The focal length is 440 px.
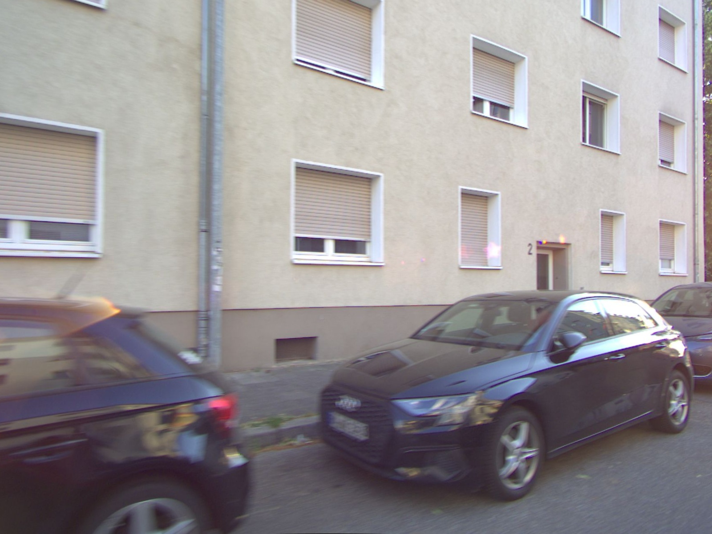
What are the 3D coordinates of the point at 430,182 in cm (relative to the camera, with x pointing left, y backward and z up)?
(-143, -856, 157)

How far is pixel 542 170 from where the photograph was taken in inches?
414

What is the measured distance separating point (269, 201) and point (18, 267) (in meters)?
3.31

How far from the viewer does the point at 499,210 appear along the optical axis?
9714 mm

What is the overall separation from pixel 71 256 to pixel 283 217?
2.93 m

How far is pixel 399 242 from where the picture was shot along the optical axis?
8.17 meters

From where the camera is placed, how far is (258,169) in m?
6.65

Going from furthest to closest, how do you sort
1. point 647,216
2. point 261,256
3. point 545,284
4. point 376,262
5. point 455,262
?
1. point 647,216
2. point 545,284
3. point 455,262
4. point 376,262
5. point 261,256

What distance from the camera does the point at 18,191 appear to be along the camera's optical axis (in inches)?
204

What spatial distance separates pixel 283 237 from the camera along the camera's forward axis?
683 cm

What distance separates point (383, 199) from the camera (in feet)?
26.1

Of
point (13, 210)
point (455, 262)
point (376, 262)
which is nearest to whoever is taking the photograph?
point (13, 210)

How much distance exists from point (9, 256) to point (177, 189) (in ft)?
6.80

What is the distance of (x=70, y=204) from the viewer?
5518 mm

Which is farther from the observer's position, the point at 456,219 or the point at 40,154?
the point at 456,219

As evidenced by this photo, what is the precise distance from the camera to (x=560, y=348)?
141 inches

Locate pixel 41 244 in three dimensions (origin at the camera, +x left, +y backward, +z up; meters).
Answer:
(4.00, -5.37, 0.27)

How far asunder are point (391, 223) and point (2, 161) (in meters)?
5.76

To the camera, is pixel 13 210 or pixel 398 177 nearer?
pixel 13 210

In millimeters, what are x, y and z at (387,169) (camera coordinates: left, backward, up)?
(-564, -7994, 1692)

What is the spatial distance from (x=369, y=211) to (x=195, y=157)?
329 cm

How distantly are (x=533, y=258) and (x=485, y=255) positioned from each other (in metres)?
1.38

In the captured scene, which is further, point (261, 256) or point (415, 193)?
point (415, 193)
